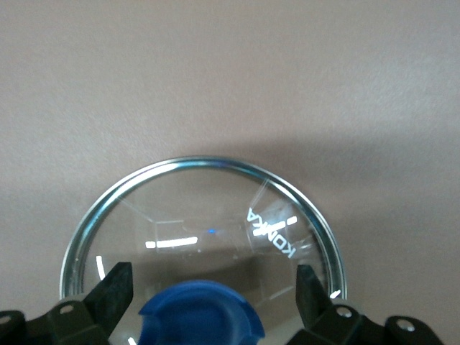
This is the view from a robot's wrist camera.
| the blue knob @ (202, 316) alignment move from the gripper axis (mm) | left: 4 and down: 4 |
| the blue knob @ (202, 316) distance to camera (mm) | 135 |
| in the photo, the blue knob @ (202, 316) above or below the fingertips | below |
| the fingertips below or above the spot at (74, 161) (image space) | below |
